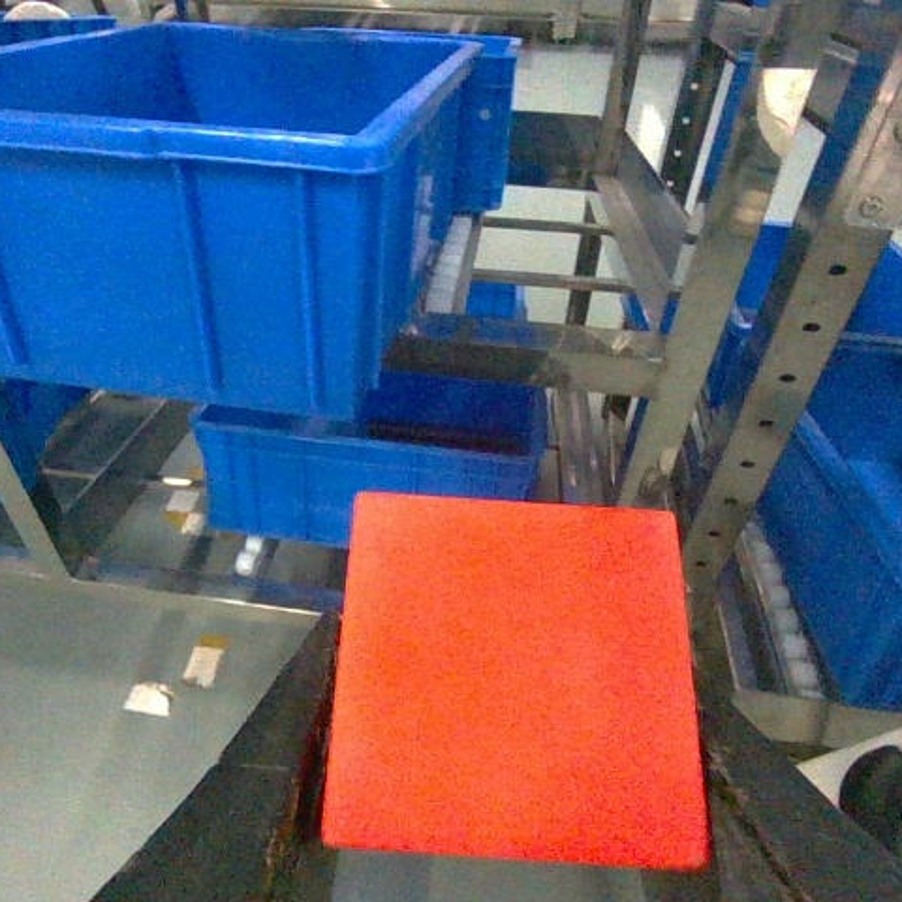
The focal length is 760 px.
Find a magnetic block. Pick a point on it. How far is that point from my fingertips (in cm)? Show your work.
Where the fingertips would meet: at (481, 639), depth ≈ 10.1 cm
Magnetic block: at (510, 658), depth ≈ 7.5 cm
Forward = object depth − fingertip depth = 7.5 − 10.1 = -2.6 cm
Right of the fingertips ≈ 0.0 cm
Down from the fingertips ≈ -0.4 cm
Distance = √(forward² + right² + down²) = √((-2.6)² + 0.0² + (-0.4)²) = 2.6 cm
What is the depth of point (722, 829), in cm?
6.8
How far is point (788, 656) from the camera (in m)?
0.789
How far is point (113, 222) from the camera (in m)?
0.411
